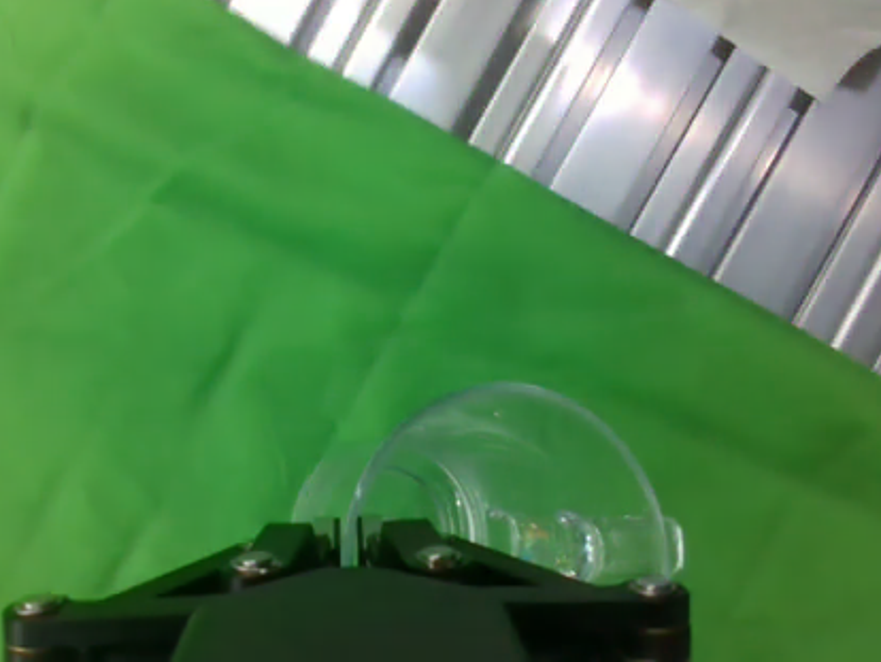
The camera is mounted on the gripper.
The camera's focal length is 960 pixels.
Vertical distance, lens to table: 41.2 cm.
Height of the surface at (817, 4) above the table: 2.9 cm.
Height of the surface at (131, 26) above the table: 0.0 cm.
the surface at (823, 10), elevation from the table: 2.6 cm.
